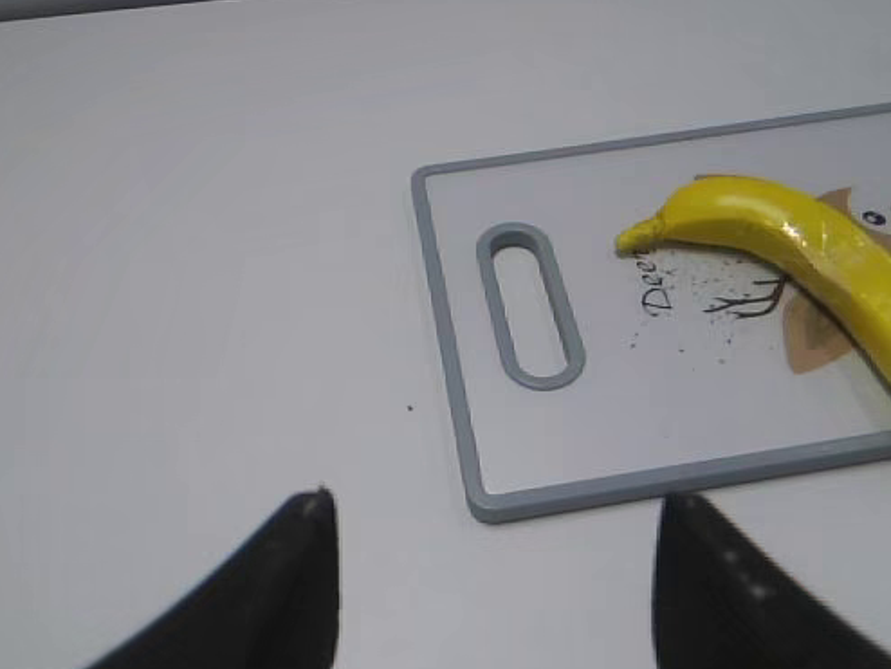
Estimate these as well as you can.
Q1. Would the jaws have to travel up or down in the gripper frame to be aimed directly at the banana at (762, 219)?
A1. down

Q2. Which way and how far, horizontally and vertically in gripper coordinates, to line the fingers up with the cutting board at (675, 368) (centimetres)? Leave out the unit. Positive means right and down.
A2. (8.7, 9.3)

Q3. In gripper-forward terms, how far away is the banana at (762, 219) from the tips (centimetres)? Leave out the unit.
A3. 32.8

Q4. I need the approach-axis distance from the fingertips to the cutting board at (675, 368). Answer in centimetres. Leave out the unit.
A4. 28.2

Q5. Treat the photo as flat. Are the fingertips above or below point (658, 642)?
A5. above

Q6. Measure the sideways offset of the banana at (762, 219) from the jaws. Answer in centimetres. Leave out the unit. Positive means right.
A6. 13.4

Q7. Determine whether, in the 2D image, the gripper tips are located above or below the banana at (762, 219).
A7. below

